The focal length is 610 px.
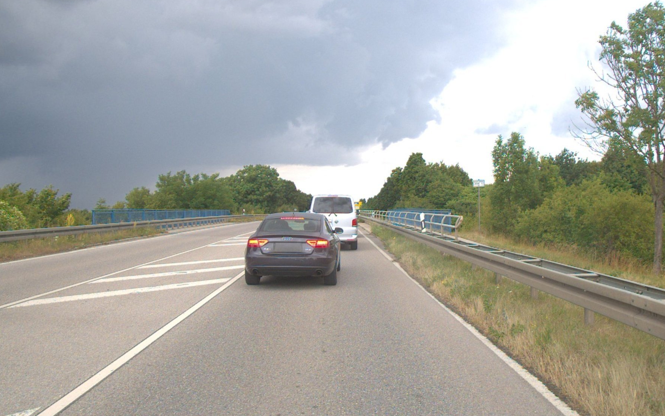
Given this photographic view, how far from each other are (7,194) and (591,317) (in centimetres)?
2515

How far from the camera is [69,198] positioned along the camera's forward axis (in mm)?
29961

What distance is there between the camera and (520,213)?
24.9m

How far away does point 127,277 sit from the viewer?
13.2 meters

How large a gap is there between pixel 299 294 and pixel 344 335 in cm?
338

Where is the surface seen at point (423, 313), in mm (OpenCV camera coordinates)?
(1307, 1443, 8686)

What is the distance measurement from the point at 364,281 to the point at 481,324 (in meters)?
5.05

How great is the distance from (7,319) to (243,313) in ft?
10.3

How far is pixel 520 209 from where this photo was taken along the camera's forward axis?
25.0m

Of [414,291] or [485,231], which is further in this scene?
[485,231]

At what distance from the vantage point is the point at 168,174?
6079 centimetres

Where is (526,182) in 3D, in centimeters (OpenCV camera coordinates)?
(883, -110, 2747)

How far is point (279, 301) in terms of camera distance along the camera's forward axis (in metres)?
9.91

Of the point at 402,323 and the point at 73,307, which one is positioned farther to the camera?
the point at 73,307

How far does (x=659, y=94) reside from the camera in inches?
503

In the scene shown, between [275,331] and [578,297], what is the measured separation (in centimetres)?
353

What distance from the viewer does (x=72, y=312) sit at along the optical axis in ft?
29.2

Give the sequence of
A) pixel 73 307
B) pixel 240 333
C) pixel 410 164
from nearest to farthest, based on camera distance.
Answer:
pixel 240 333 < pixel 73 307 < pixel 410 164

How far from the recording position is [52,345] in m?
6.77

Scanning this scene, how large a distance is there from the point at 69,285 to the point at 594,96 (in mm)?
13331

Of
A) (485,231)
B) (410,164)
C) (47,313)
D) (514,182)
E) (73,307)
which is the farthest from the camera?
(410,164)

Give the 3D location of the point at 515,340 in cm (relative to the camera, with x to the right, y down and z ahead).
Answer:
(200, 138, 660)
